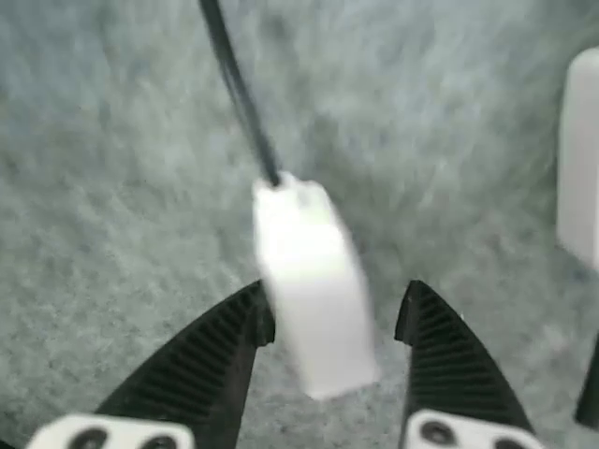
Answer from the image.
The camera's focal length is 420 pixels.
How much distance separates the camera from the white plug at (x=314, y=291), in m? Around 0.101 m.
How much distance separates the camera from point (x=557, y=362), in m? Around 0.143 m.
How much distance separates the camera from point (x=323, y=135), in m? Around 0.110 m.
